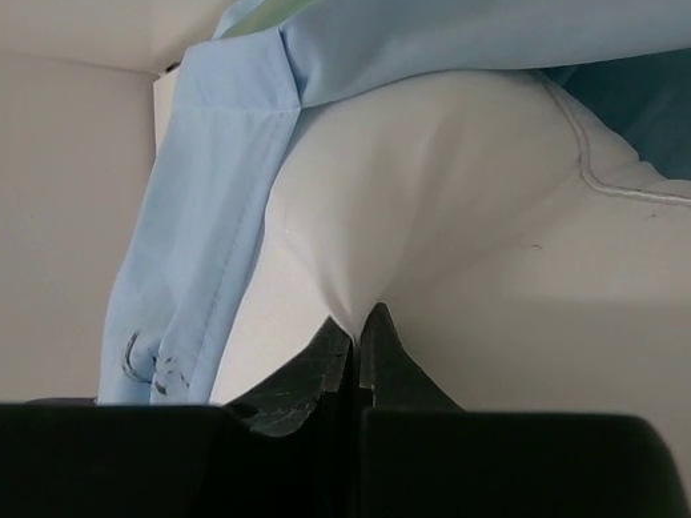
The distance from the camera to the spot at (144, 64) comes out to 75 centimeters.
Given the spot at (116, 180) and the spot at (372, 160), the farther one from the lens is the spot at (116, 180).
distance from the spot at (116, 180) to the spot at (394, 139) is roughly 72 centimeters
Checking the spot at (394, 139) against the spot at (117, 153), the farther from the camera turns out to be the spot at (117, 153).
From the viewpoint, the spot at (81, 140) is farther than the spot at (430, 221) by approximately 60 centimeters.
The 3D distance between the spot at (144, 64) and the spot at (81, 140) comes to 14 centimeters.
